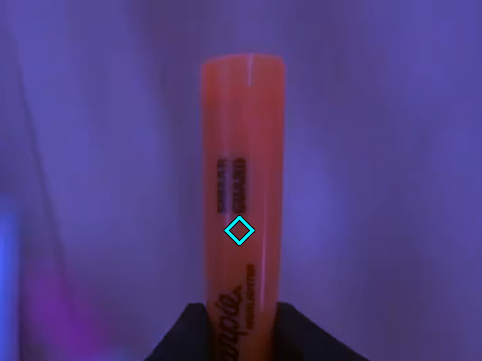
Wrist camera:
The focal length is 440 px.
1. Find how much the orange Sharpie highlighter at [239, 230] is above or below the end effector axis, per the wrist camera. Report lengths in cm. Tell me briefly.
2.8 centimetres up in the wrist view.
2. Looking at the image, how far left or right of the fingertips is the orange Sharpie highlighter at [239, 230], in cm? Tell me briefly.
My estimate is 0.2 centimetres to the left.
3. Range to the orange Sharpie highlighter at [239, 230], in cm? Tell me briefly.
Close to 8.7 centimetres.
